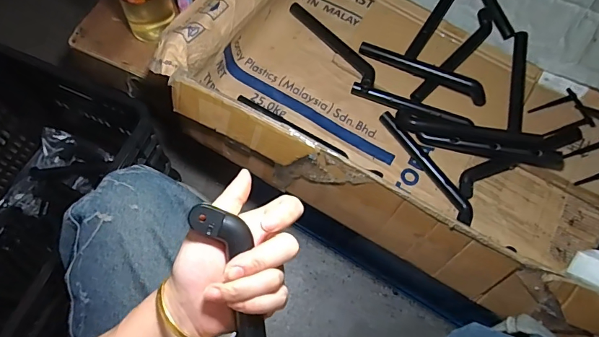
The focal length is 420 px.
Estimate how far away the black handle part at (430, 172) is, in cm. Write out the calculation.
Edge pixels: (385, 112), (471, 221)
Physical size ≈ 24.9 cm
Apparent size = sqrt((471 - 385)^2 + (221 - 112)^2) = 139 px
Depth = focal length * physical size / apparent size = 420 * 24.9 / 139 = 75.2 cm
